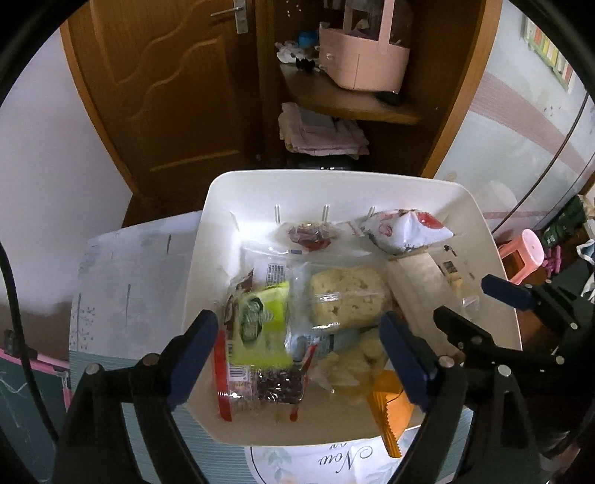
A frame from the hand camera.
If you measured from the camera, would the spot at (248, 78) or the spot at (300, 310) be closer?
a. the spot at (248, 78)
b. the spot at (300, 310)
b
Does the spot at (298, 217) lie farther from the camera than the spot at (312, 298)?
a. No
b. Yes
b
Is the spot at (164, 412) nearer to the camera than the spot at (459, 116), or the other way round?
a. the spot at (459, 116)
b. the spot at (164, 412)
b
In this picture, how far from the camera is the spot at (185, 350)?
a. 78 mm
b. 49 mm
a
